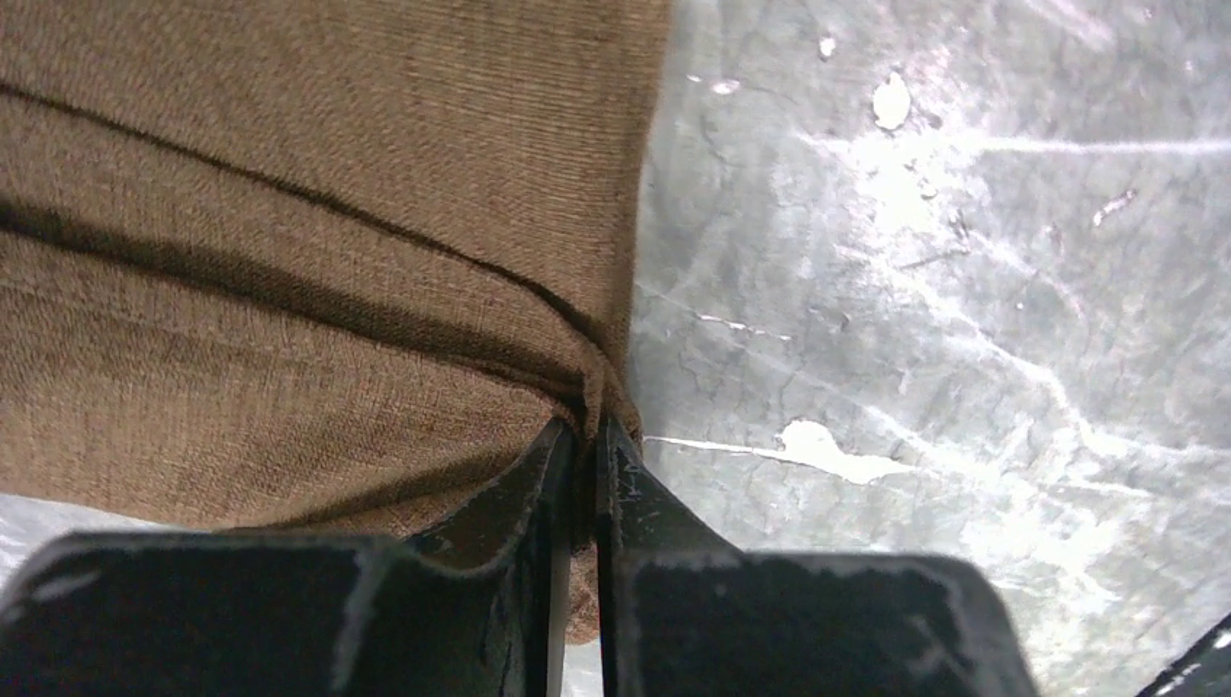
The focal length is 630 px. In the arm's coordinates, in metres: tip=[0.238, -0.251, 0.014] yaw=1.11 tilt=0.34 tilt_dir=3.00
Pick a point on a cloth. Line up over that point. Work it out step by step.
Cloth: pixel (318, 180)
Where the gripper would land: (589, 421)
Error right in the image ≈ -0.052 m
Error up in the image ≈ 0.057 m
Image right, in the arm's axes = (cos(yaw), sin(yaw)) = (cos(1.11), sin(1.11)) = (0.445, 0.896)
Image up, in the arm's axes = (-sin(yaw), cos(yaw)) = (-0.896, 0.445)
Move = error right × image right + error up × image up = -0.052 × (0.445, 0.896) + 0.057 × (-0.896, 0.445) = (-0.074, -0.021) m
New position = tip + move = (0.238, -0.251) + (-0.074, -0.021) = (0.164, -0.272) m
Distance to move = √((-0.074)² + (-0.021)²) = 0.077 m
Lined up to begin with (within 0.02 m)? 0.077 ≥ 0.02, so no
